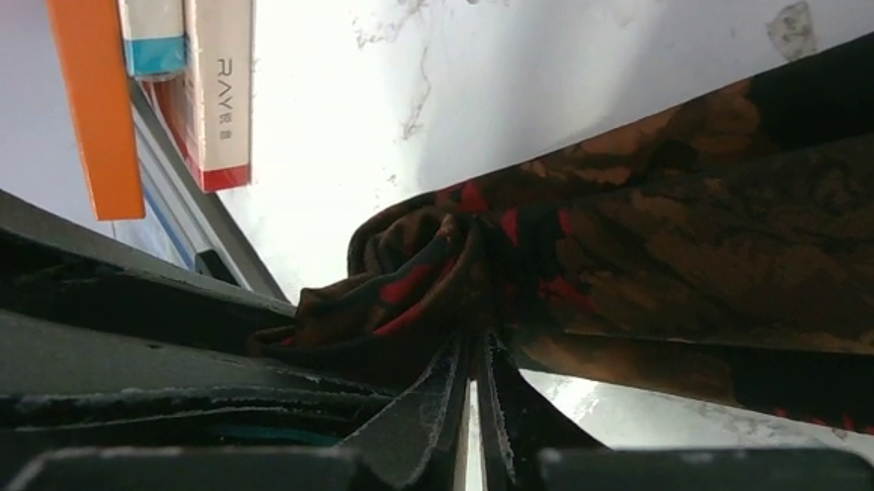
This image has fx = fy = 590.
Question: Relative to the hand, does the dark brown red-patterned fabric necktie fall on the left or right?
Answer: Right.

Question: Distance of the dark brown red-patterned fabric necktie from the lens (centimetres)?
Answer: 9.1 cm.

